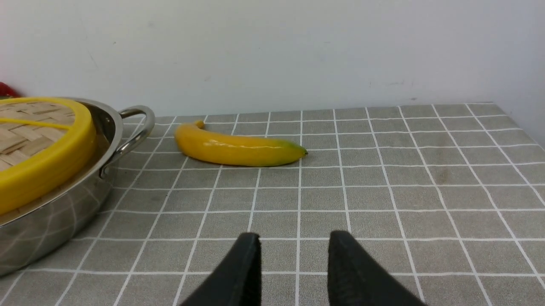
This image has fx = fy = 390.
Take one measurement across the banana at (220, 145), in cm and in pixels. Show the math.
Actual size ≈ 15.9 cm
Edges: (174, 134), (292, 162)
Size in the image = sqrt((292 - 174)^2 + (162 - 134)^2) = 121 px
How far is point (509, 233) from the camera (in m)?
0.343
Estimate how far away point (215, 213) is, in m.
0.390
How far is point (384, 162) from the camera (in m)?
0.455
